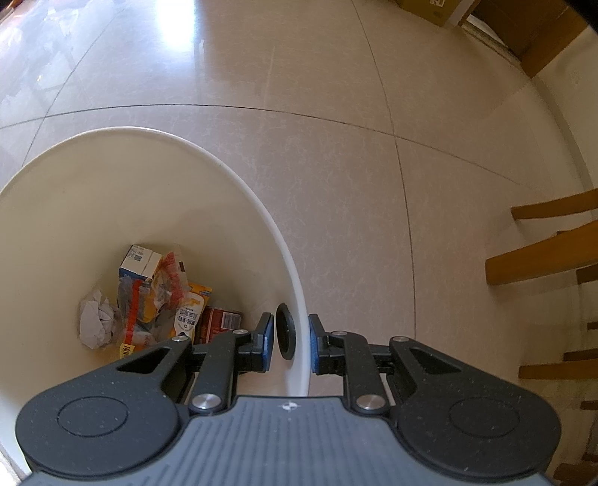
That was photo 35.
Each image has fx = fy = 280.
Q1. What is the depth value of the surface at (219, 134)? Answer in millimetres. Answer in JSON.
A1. {"answer_mm": 399}

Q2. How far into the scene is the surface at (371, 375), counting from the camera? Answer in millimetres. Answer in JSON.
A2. {"answer_mm": 69}

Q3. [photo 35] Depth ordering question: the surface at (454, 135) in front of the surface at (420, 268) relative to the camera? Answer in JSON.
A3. {"answer": false}

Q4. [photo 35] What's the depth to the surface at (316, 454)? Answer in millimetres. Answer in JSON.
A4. {"answer_mm": 44}

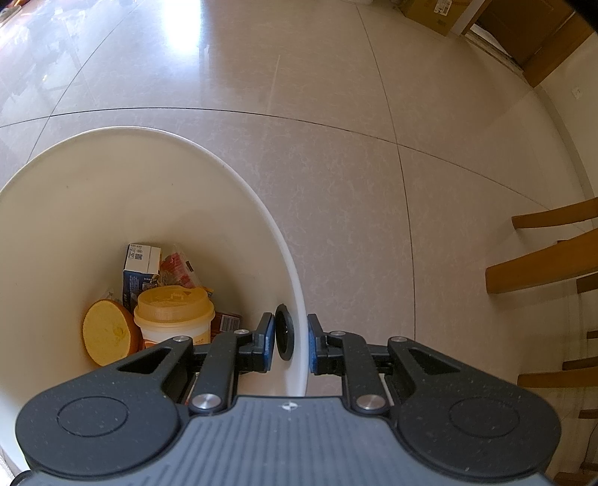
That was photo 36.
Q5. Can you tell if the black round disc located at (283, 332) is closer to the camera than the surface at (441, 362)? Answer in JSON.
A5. {"answer": false}

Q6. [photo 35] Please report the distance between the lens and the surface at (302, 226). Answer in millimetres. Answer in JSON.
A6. {"answer_mm": 407}

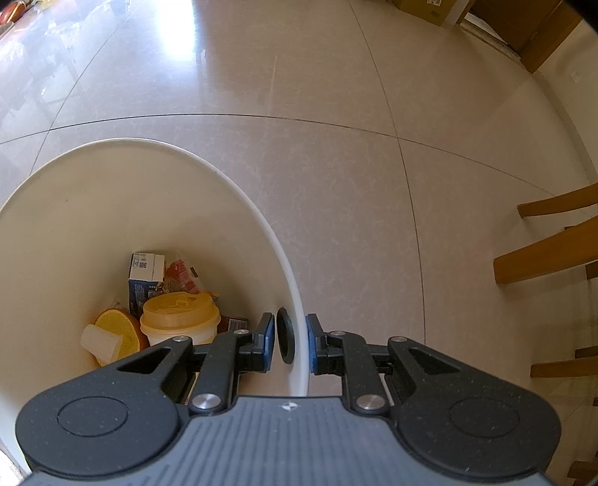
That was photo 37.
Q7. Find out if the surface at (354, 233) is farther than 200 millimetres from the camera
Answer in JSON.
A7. {"answer": true}

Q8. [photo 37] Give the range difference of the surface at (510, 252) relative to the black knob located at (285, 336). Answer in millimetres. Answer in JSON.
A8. {"answer_mm": 326}

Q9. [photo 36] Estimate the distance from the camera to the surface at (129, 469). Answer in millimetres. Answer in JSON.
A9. {"answer_mm": 34}

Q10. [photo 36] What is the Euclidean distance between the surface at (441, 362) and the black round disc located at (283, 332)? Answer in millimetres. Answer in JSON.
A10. {"answer_mm": 71}

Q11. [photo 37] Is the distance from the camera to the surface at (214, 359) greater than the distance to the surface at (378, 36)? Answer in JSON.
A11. {"answer": false}

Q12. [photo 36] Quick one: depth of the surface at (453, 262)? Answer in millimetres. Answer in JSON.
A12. {"answer_mm": 473}

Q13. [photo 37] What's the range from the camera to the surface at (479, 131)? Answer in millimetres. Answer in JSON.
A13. {"answer_mm": 581}

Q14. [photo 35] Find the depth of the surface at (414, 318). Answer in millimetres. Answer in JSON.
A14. {"answer_mm": 419}

